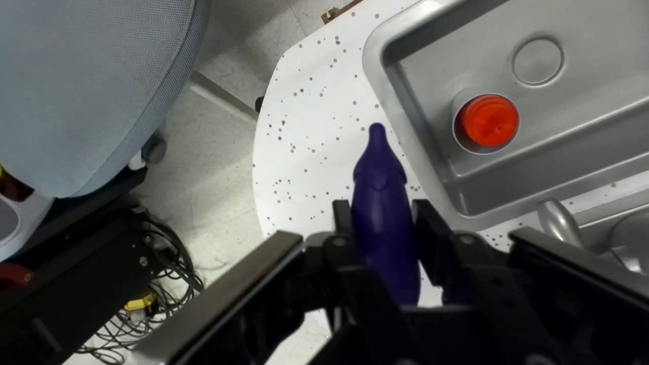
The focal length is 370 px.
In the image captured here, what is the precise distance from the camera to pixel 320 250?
122 mm

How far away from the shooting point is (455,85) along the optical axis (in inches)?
13.70

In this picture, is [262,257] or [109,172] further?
[109,172]

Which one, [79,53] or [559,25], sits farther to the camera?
[79,53]

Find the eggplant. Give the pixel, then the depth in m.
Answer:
(381, 212), 0.149 m

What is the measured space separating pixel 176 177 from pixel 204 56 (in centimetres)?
33.7

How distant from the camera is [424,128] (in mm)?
347

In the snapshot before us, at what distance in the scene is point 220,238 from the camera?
1.049m

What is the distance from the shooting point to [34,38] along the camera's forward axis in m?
0.450

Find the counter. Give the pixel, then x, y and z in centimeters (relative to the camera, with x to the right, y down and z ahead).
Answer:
(298, 172), at (-2.3, -0.9, 33.9)

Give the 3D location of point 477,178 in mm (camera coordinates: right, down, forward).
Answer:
(144, -4, 349)

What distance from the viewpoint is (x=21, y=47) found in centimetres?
45.9

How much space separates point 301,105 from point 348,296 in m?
0.239

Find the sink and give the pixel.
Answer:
(582, 92)

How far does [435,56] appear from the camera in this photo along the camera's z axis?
1.119 feet

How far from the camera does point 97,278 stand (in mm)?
861

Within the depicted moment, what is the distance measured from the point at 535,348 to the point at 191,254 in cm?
112.5

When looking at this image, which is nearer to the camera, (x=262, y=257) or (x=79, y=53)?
(x=262, y=257)

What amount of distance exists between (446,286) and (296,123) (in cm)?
22.1

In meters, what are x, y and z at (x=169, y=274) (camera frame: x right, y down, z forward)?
(-0.457, 0.270, 1.102)
